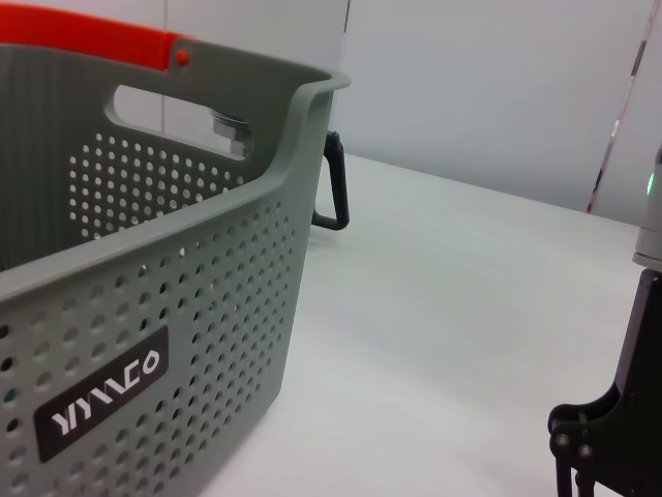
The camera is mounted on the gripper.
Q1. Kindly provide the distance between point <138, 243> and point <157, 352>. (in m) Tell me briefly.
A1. Roughly 0.055 m.

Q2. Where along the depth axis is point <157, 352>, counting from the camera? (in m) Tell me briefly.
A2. Close to 0.230 m.

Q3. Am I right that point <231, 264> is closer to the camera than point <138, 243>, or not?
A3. No

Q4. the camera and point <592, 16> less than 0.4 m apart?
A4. No

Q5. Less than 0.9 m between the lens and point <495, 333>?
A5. Yes

